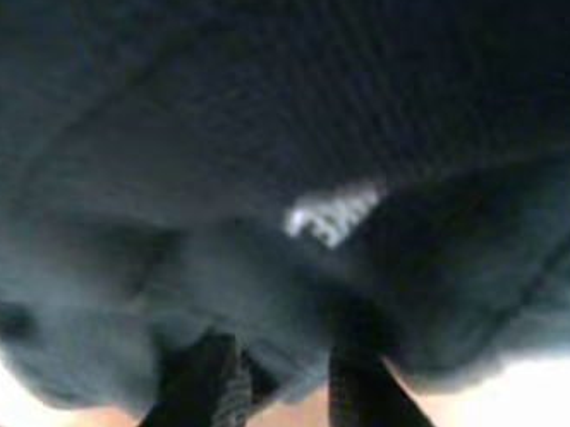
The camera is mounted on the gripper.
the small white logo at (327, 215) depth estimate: 12 centimeters
